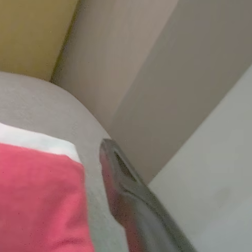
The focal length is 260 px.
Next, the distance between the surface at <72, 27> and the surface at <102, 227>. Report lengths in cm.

about 39.3 cm

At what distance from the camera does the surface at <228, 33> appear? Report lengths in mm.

about 406 mm

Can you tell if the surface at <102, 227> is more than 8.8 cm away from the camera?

yes

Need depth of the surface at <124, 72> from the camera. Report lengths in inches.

about 16.0 in

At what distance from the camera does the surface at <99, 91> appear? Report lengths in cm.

about 44.7 cm

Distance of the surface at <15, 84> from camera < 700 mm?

yes

